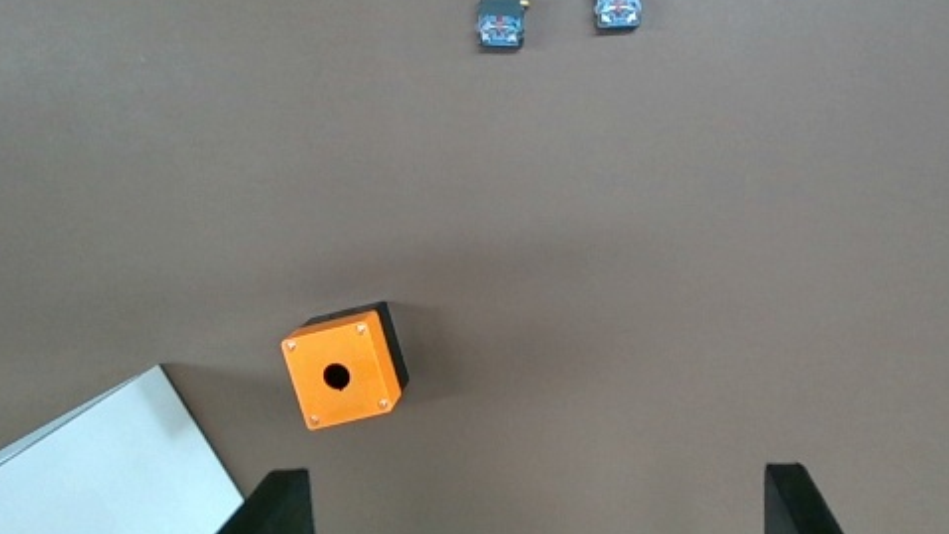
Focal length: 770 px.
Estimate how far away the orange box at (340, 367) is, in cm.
60.4
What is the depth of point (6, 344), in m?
0.672
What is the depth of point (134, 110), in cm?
64.6
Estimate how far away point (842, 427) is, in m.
0.687
